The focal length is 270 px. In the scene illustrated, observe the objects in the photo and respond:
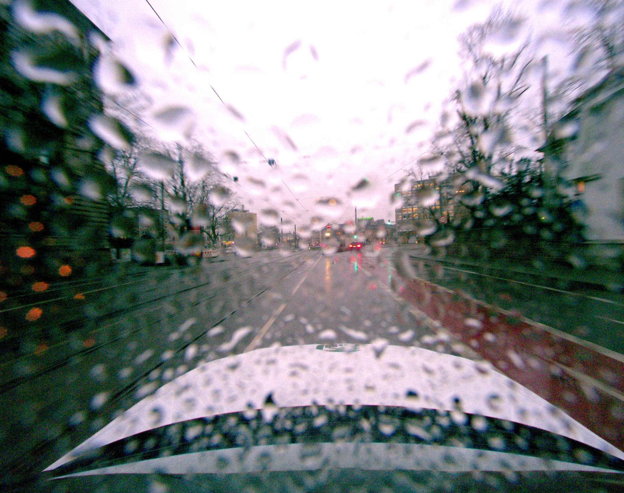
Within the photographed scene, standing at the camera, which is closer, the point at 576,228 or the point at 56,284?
the point at 576,228

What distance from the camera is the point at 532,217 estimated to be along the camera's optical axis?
17737 millimetres

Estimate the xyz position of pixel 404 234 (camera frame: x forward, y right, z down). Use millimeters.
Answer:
(22717, 8157, -1040)

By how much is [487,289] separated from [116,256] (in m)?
33.4

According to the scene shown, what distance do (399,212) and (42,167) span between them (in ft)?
72.5

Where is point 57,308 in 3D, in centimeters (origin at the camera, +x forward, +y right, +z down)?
(783, -678, 164)

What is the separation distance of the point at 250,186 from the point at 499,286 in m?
11.8

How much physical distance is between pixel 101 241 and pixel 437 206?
91.9ft

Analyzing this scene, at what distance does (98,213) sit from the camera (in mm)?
23494

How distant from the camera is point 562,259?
12.5 meters

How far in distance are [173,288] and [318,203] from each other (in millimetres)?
32490

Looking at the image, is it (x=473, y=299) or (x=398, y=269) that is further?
(x=398, y=269)

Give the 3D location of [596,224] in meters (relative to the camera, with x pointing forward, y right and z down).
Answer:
(11.50, 13.50, -1.03)

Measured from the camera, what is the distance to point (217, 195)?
2577cm

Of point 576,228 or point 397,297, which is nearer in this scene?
point 397,297

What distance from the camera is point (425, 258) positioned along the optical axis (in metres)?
22.0

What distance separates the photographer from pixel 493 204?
2175cm

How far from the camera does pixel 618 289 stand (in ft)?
24.2

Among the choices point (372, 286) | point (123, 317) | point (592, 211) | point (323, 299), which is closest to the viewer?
point (123, 317)

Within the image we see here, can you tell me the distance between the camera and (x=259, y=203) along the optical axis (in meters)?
14.3

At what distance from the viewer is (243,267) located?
19043mm

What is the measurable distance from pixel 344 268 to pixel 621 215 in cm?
2825

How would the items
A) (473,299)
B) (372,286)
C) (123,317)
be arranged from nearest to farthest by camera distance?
(123,317) < (473,299) < (372,286)
